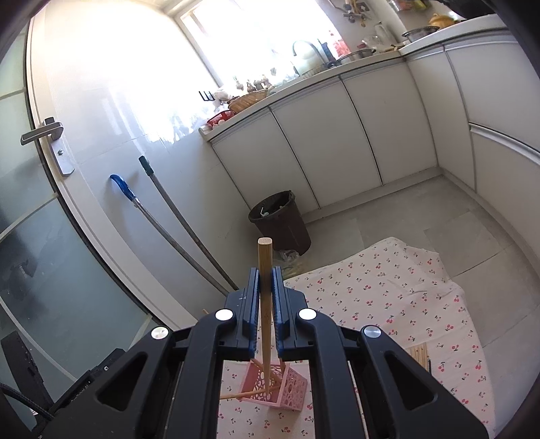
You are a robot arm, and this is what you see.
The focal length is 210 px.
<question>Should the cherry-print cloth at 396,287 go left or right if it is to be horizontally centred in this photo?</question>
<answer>left</answer>
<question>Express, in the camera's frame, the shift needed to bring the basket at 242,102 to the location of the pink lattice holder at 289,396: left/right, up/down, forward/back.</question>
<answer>17.3 centimeters to the right; 97.0 centimeters down; 81.9 centimeters back</answer>
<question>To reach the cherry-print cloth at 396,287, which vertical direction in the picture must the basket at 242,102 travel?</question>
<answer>down</answer>
